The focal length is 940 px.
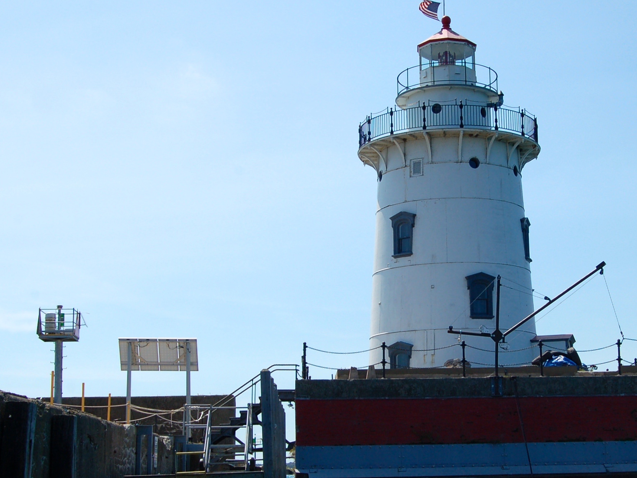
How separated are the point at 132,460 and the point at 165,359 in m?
4.06

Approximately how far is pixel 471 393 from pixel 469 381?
350mm

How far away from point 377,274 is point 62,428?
770 inches

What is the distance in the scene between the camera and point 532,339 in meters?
32.1

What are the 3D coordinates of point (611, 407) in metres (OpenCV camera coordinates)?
(8.14, 4.68, 25.46)

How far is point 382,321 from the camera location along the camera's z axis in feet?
108

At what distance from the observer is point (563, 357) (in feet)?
95.1

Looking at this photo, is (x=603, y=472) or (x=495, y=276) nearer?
(x=603, y=472)

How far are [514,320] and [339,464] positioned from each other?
9.78m

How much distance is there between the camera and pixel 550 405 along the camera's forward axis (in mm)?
25292

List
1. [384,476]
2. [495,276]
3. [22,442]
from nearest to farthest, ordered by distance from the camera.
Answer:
[22,442], [384,476], [495,276]

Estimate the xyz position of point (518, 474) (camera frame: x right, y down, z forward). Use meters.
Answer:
(5.28, 6.24, 24.38)

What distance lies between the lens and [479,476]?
24.3 meters

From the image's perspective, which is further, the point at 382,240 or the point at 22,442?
the point at 382,240

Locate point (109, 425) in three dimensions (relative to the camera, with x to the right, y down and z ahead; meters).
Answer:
(-4.27, 3.84, 19.69)

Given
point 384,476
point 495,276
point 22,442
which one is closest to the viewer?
point 22,442

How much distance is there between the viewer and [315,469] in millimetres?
25005

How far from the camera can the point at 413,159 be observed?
33248 mm

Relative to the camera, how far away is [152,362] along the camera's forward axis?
2609 centimetres

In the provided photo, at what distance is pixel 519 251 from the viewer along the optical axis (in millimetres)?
32720

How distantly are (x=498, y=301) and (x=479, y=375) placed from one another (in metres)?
2.53

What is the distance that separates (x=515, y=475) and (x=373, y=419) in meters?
4.03

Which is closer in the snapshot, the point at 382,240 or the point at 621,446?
the point at 621,446
